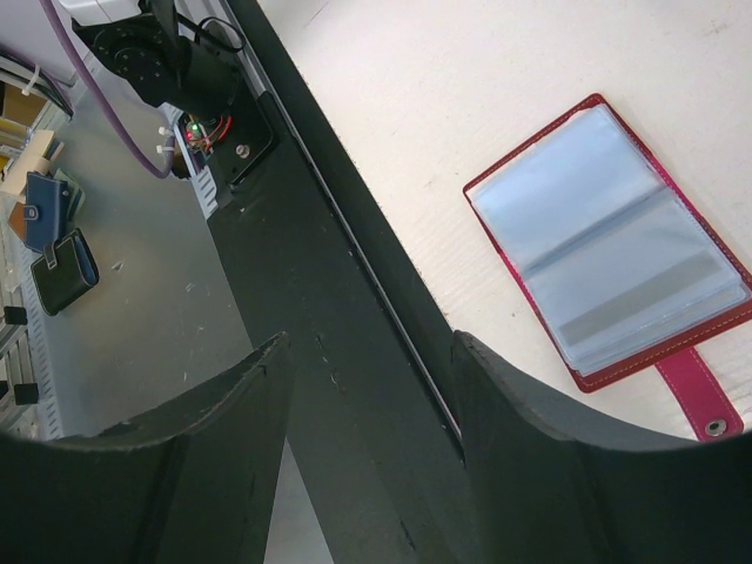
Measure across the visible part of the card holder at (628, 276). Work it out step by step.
Physical span ≈ 15.0 cm
Edges: (544, 131), (675, 349)
Span in pixels = sqrt((675 - 544)^2 + (349 - 131)^2) = 254 px
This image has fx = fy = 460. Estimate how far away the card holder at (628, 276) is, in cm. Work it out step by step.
Distance from the camera = focal length * physical span / span in pixels = 460 * 15.0 / 254 = 27.2 cm
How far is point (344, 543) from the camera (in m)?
0.332
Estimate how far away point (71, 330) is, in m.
0.585
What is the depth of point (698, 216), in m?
0.246
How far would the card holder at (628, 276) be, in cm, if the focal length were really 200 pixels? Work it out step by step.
Distance from the camera = focal length * physical span / span in pixels = 200 * 15.0 / 254 = 11.8 cm
